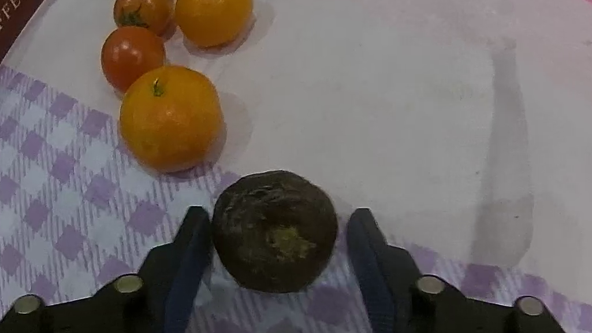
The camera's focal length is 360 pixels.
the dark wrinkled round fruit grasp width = 0.039 m.
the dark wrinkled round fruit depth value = 0.103 m.
